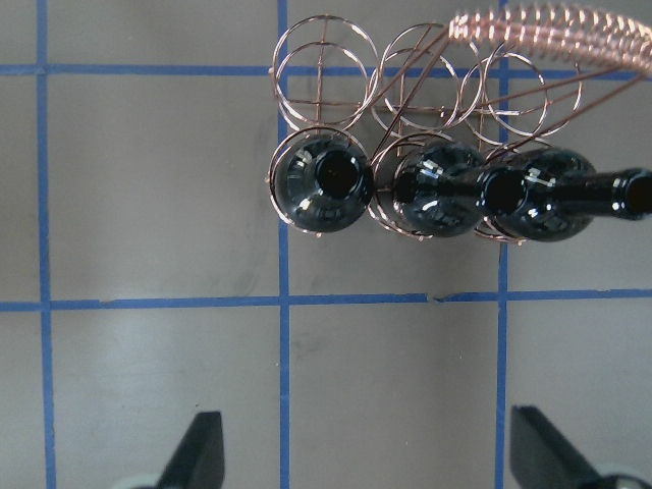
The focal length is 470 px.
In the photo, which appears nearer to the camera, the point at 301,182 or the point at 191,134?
the point at 301,182

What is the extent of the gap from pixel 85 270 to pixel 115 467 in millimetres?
210

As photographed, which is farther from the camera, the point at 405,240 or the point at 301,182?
the point at 405,240

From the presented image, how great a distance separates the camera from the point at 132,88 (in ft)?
1.567

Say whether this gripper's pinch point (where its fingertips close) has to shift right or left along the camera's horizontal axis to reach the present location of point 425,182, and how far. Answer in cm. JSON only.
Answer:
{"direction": "right", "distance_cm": 5.5}

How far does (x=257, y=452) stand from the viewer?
504mm

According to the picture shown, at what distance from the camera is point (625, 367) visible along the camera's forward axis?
0.527 meters

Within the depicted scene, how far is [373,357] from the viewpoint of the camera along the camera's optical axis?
1.664 feet

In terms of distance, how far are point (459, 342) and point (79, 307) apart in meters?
0.402

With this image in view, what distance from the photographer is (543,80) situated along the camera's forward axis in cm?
50.3

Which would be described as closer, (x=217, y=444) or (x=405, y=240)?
(x=217, y=444)

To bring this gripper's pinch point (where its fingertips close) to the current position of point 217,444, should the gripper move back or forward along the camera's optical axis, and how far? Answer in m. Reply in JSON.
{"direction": "back", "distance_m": 0.023}

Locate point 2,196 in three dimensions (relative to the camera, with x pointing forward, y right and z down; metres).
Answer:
(0.474, -0.334, -0.046)

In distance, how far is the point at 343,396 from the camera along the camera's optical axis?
0.507m

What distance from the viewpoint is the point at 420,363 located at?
0.511 m

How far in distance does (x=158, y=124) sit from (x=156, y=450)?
13.44 inches

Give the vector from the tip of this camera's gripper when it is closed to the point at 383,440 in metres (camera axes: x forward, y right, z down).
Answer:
(0.353, 0.045, 0.157)

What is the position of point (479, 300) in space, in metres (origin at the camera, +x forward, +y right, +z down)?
(0.512, 0.160, 0.064)

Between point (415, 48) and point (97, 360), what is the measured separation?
464 millimetres

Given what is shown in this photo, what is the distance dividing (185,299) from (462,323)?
296mm

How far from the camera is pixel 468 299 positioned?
0.511 m

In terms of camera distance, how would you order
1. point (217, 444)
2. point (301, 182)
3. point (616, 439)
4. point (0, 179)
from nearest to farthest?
point (217, 444)
point (301, 182)
point (0, 179)
point (616, 439)

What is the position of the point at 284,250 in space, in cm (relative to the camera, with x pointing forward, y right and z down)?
(49.5, -5.0, 0.9)

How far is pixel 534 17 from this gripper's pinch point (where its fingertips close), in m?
0.161

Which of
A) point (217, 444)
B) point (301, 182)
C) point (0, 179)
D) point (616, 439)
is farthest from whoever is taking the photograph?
point (616, 439)

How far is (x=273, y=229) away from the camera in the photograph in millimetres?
494

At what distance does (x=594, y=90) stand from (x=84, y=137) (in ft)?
1.772
